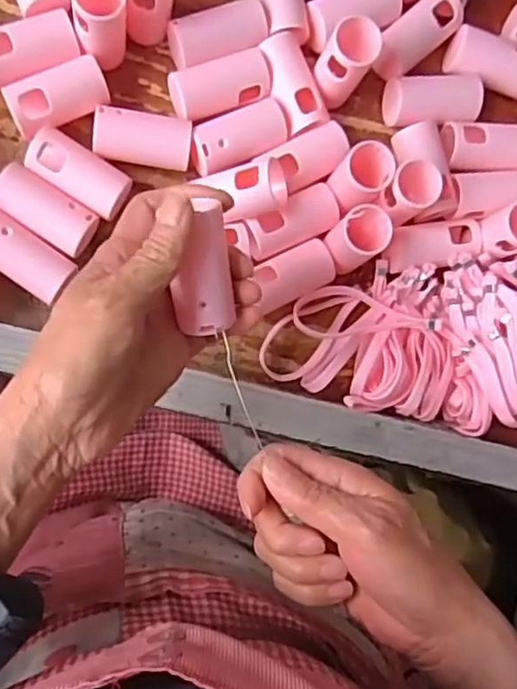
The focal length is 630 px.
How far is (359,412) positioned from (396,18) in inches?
10.57

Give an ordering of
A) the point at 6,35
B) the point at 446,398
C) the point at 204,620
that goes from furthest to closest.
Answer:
the point at 446,398, the point at 6,35, the point at 204,620

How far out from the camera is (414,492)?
1082 mm

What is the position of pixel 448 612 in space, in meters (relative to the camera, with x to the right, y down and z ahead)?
(0.087, 0.123, 0.283)

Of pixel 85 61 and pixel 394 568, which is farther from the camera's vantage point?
pixel 85 61

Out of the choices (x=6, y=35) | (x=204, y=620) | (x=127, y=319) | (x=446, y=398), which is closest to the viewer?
(x=127, y=319)

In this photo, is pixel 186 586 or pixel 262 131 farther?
pixel 262 131

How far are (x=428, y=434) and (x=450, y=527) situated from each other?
698 millimetres

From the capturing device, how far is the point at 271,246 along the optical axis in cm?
42.5

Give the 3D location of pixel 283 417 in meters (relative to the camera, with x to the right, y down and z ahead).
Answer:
(0.017, 0.050, 0.423)

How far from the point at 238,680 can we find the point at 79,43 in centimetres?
38.1

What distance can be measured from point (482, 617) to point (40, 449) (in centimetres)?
21.6

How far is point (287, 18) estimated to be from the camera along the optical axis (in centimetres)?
44.0

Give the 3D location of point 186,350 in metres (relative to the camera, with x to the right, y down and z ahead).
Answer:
(-0.038, 0.004, 0.329)

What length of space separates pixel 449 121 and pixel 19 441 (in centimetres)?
36.4

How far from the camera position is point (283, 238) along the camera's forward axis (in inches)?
16.78

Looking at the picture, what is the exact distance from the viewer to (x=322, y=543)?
0.306 metres

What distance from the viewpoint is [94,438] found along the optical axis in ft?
0.923

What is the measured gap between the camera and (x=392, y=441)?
436 millimetres

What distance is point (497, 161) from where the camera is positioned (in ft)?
1.499

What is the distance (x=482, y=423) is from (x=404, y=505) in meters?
0.167

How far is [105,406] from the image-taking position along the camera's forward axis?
0.908ft
